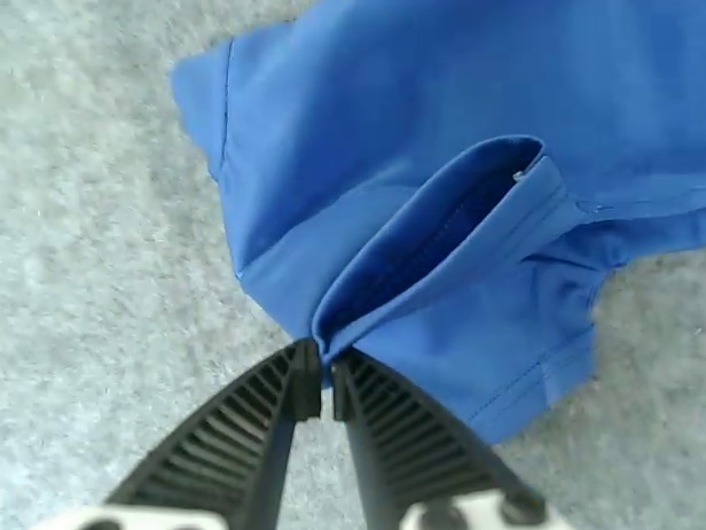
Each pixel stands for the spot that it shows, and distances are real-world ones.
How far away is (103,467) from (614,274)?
0.871ft

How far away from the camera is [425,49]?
0.667ft

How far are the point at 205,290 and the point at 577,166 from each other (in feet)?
0.57

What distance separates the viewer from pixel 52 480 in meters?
0.27

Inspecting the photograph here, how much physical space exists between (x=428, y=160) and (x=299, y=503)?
0.18 m

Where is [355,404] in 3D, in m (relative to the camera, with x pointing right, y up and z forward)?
(0.001, -0.029, 0.108)

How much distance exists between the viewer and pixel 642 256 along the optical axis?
0.22 m

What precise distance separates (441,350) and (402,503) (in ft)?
0.46

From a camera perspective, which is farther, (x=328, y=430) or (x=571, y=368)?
(x=328, y=430)

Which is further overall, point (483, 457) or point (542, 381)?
point (542, 381)

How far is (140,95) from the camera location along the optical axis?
0.24m

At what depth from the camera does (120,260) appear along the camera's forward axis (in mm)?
248

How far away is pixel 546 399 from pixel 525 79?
0.431 feet

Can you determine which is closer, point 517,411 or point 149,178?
point 517,411

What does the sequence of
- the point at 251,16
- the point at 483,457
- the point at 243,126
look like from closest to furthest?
1. the point at 483,457
2. the point at 243,126
3. the point at 251,16

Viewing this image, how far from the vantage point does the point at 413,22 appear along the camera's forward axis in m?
0.20

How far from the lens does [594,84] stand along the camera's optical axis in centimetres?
21.0

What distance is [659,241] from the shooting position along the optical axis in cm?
21.4

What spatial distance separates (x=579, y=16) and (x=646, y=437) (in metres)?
0.19

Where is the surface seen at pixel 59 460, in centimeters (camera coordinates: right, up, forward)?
(-15.0, -10.0, 26.5)

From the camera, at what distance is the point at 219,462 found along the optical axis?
8.8cm

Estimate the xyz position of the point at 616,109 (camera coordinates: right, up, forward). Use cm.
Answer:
(10.7, 6.3, 21.1)

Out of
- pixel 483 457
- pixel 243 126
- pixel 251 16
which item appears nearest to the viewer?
pixel 483 457
